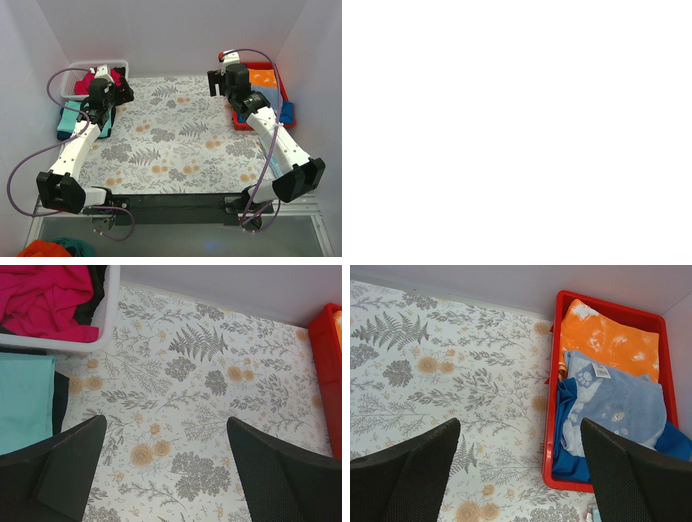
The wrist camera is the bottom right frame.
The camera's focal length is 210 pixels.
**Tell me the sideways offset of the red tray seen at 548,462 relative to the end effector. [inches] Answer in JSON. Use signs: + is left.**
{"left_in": -1.9}

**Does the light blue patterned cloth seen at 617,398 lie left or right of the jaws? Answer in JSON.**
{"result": "right"}

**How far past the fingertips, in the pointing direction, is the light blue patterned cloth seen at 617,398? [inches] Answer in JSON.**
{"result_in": 7.7}

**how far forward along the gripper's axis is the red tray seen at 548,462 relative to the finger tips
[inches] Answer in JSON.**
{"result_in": 2.7}

